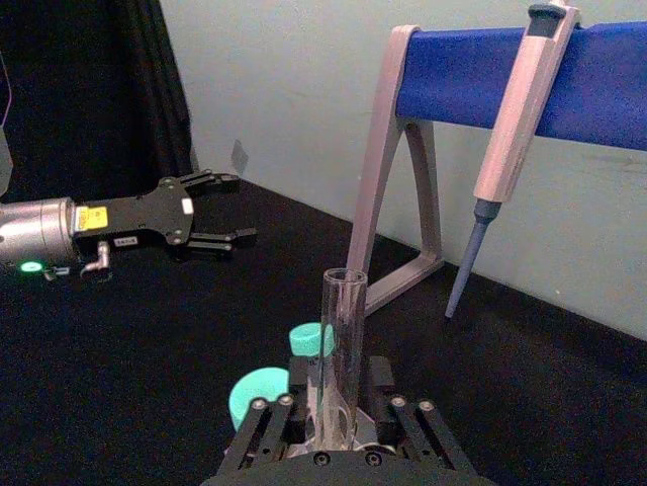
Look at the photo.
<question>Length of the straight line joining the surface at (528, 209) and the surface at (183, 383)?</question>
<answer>The real-world distance between the surface at (528, 209) and the surface at (183, 383) is approximately 0.380 m.</answer>
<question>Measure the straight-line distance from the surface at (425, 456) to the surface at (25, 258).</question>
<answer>The actual distance between the surface at (425, 456) and the surface at (25, 258) is close to 0.334 m.</answer>
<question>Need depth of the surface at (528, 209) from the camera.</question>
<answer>The z-distance from the camera to the surface at (528, 209) is 0.414 m.</answer>
